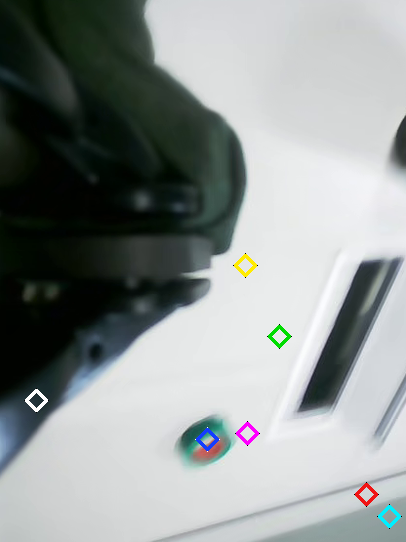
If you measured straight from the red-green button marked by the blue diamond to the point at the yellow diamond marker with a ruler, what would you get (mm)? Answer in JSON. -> {"result_mm": 198}
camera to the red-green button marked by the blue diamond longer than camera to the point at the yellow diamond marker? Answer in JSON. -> {"result": true}
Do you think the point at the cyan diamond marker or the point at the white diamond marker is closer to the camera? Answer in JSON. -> {"result": "point at the white diamond marker"}
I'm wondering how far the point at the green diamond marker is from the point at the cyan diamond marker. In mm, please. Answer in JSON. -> {"result_mm": 440}
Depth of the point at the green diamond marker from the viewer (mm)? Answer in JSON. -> {"result_mm": 504}
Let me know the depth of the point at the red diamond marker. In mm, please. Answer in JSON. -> {"result_mm": 769}
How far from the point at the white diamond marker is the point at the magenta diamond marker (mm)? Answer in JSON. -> {"result_mm": 529}
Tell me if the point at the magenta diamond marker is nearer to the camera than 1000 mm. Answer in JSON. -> {"result": true}
